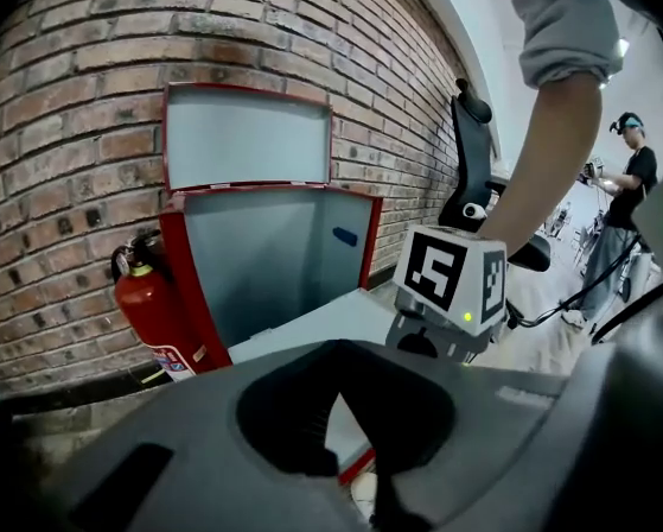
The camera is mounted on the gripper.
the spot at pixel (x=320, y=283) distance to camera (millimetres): 592
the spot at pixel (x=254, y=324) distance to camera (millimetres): 492
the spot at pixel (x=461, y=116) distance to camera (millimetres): 560
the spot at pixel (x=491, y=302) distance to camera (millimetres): 104
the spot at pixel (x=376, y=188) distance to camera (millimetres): 620
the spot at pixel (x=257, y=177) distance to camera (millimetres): 328
